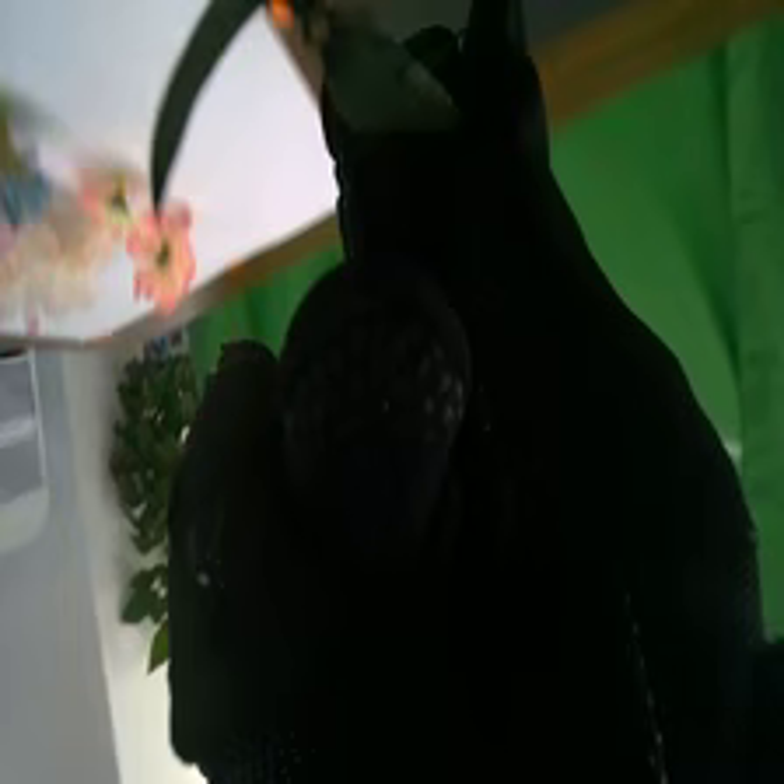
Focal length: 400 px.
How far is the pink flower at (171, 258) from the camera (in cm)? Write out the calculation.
Physical span ≈ 4.0 cm
Edges: (135, 262), (195, 256)
Span in pixels = √((195 − 135)² + (262 − 256)²) = 60 px
Distance = focal length × physical span ÷ span in pixels = 400 × 4.0 ÷ 60 = 26.7 cm
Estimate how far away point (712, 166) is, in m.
0.97
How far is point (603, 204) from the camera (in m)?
0.97
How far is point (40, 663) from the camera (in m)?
2.42
